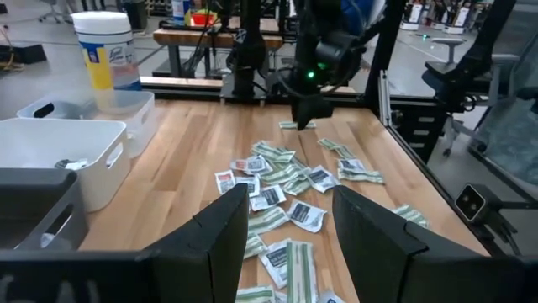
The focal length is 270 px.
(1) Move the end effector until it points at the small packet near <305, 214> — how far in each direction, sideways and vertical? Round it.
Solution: right: 0.04 m, down: 0.17 m
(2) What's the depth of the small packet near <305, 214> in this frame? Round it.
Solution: 0.41 m
